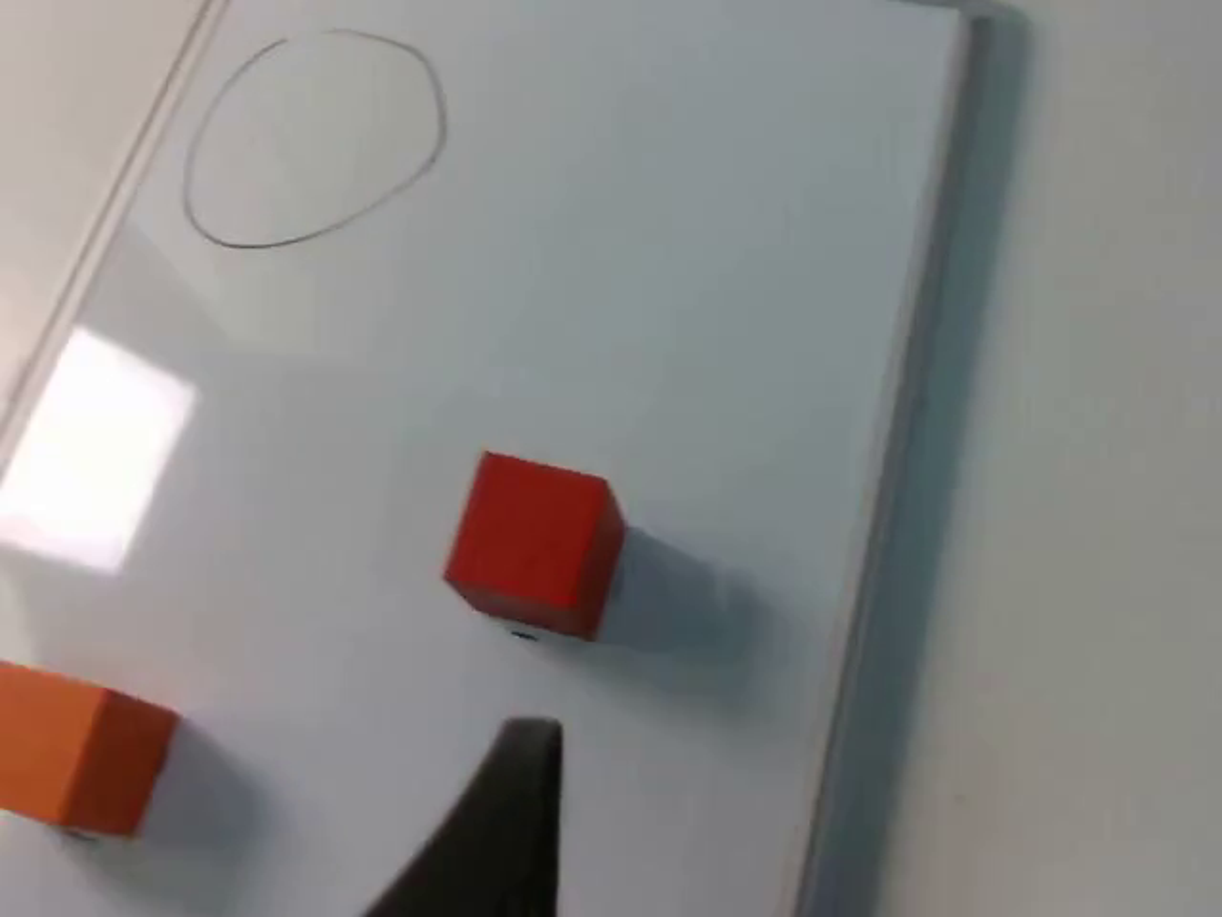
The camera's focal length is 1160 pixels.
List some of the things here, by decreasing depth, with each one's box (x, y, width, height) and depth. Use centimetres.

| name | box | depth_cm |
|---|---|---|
| whiteboard | [0, 0, 966, 917] | 51.2 |
| orange cube | [0, 663, 178, 174] | 41.2 |
| red cube | [445, 453, 181, 187] | 40.7 |

